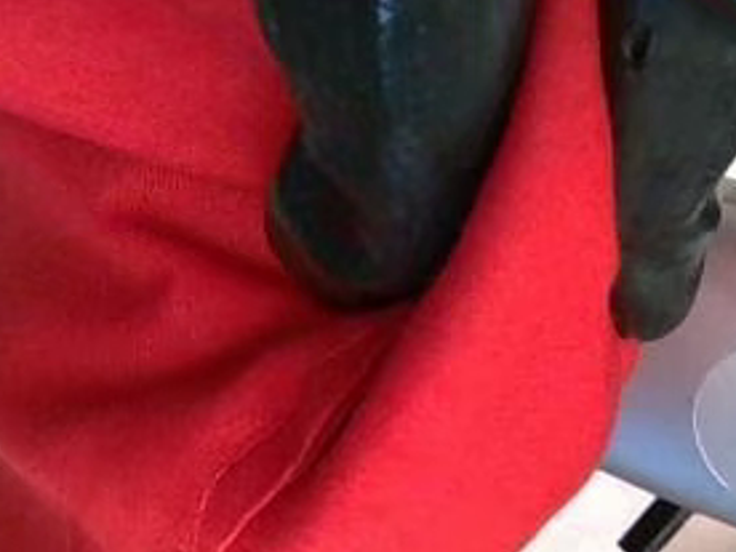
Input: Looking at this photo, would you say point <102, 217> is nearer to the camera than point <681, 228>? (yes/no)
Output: No
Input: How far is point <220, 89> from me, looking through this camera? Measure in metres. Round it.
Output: 0.09 m
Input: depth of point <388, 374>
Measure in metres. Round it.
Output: 0.07 m
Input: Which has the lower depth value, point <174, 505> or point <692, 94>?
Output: Point <692, 94>
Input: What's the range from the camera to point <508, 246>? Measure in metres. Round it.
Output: 0.07 m
